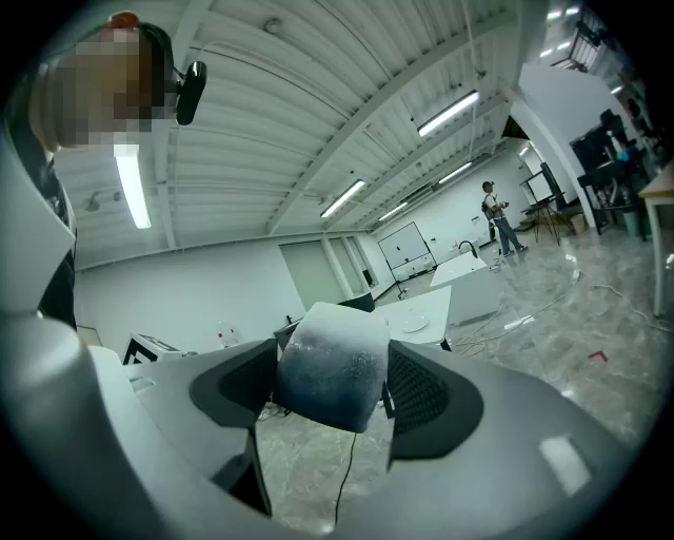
**Question:** Need the camera-distance difference: the spot at <442, 219> minus the spot at <457, 346>. Reply in plain English.
**Answer:** The gap is 3.08 meters.

**Question:** I'd like the distance from the camera to the spot at <279, 273>. Reply in plain English.
**Answer:** About 3.39 meters from the camera.

**Question:** What's the length of the vector from the spot at <442, 219> to the spot at <431, 158>? Reply in plain English.
**Answer:** Roughly 1.95 meters in a straight line.

**Question:** When you look at this photo, can you tell me which of the two, the spot at <269, 335> or the spot at <445, 249>, is positioned farther away from the camera that took it? Reply in plain English.
**Answer:** The more distant is the spot at <445, 249>.

**Question:** As seen in the photo, which lies farther from the camera: the spot at <413, 217> or the spot at <431, 158>? Reply in plain English.
**Answer:** The spot at <413, 217>, by depth.

